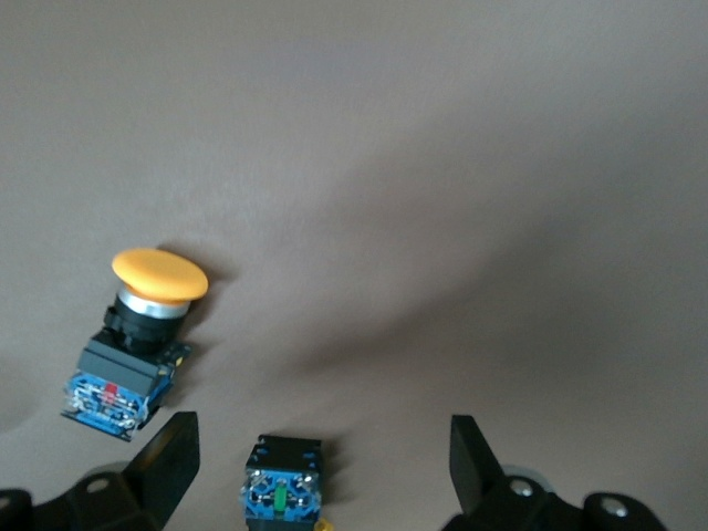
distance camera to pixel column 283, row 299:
20.7 centimeters
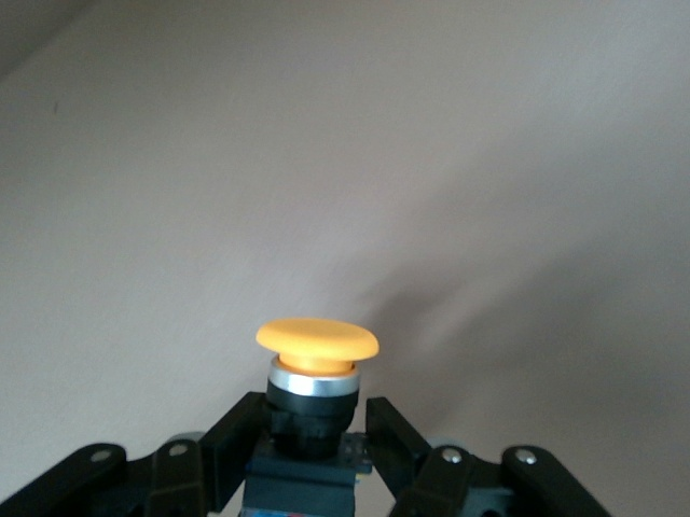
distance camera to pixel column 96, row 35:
23.3 centimeters
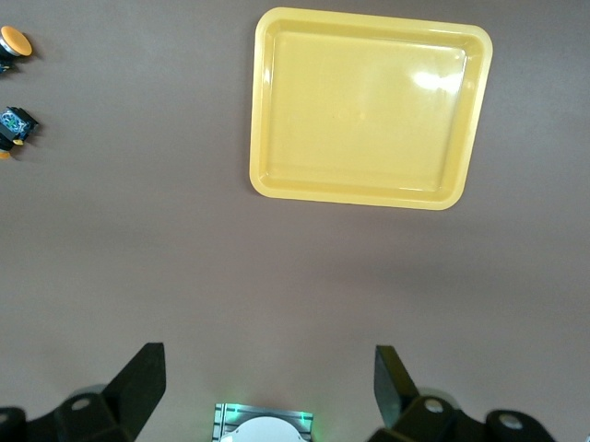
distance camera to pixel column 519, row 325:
65.6 centimeters
